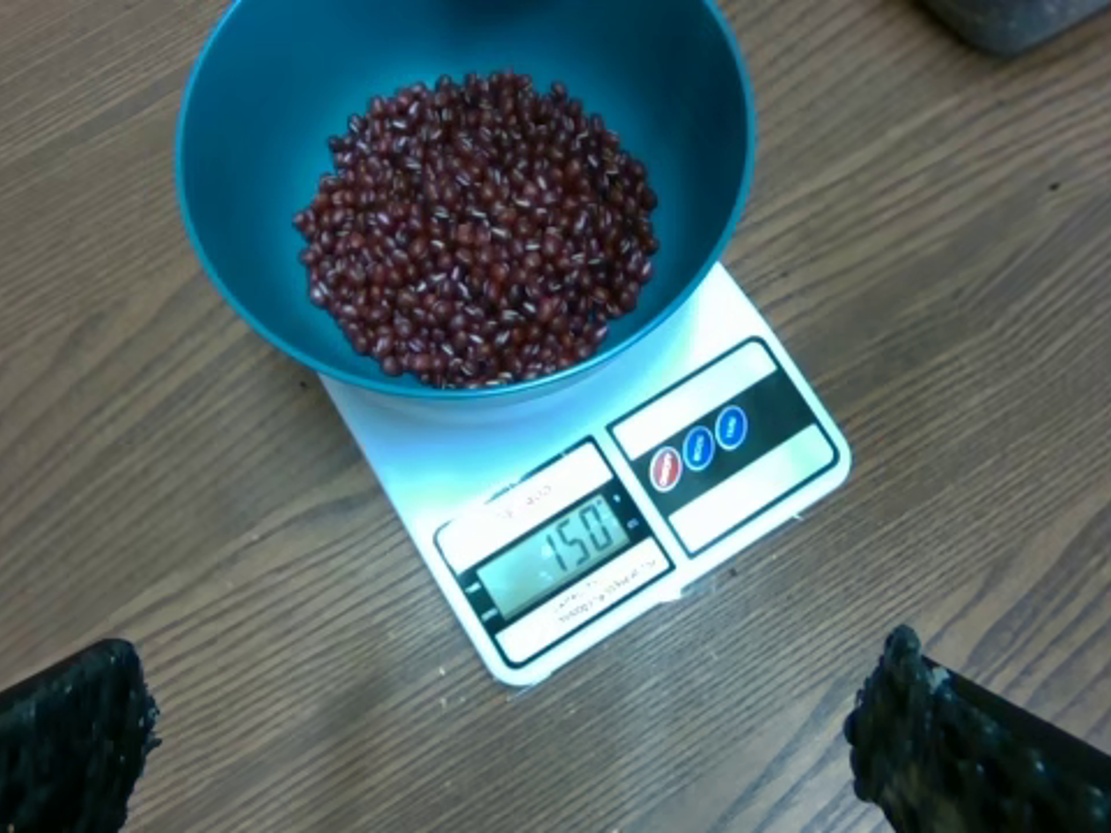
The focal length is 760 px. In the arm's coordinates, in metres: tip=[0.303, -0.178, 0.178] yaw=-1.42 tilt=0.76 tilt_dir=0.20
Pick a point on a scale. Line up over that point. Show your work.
Scale: at (584, 494)
Spot straight below the gripper: (533, 662)
Gap right in the picture: about 0.018 m
Gap up in the picture: about 0.058 m
Picture right, in the arm's axes = (cos(yaw), sin(yaw)) = (cos(-1.42), sin(-1.42)) = (0.150, -0.989)
Picture up, in the arm's axes = (-sin(yaw), cos(yaw)) = (0.989, 0.150)
Move = gap right * picture right + gap up * picture up = 0.018 * (0.150, -0.989) + 0.058 * (0.989, 0.150) = (0.060, -0.009) m
New position = tip + move = (0.303, -0.178) + (0.060, -0.009) = (0.363, -0.187) m
Length of the move = sqrt(0.060^2 + (-0.009)^2) = 0.061 m
Lined up before the move (within 0.02 m)? 0.061 >= 0.02, so no
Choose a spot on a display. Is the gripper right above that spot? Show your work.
Display: at (563, 551)
Spot straight below the gripper: (533, 662)
Gap right in the picture: about 0.011 m
Gap up in the picture: about 0.038 m
Picture right, in the arm's axes = (cos(yaw), sin(yaw)) = (cos(-1.42), sin(-1.42)) = (0.150, -0.989)
Picture up, in the arm's axes = (-sin(yaw), cos(yaw)) = (0.989, 0.150)
Move = gap right * picture right + gap up * picture up = 0.011 * (0.150, -0.989) + 0.038 * (0.989, 0.150) = (0.039, -0.005) m
New position = tip + move = (0.303, -0.178) + (0.039, -0.005) = (0.342, -0.183) m
Length of the move = sqrt(0.039^2 + (-0.005)^2) = 0.039 m
Lined up (within 0.02 m)? 0.039 >= 0.02, so no
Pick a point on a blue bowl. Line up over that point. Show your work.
Blue bowl: at (299, 59)
Spot straight below the gripper: (533, 662)
Gap right in the picture: about -0.080 m
Gap up in the picture: about 0.195 m
Picture right, in the arm's axes = (cos(yaw), sin(yaw)) = (cos(-1.42), sin(-1.42)) = (0.150, -0.989)
Picture up, in the arm's axes = (-sin(yaw), cos(yaw)) = (0.989, 0.150)
Move = gap right * picture right + gap up * picture up = -0.080 * (0.150, -0.989) + 0.195 * (0.989, 0.150) = (0.181, 0.108) m
New position = tip + move = (0.303, -0.178) + (0.181, 0.108) = (0.484, -0.070) m
Length of the move = sqrt(0.181^2 + 0.108^2) = 0.211 m
Lined up before the move (within 0.02 m)? 0.211 >= 0.02, so no
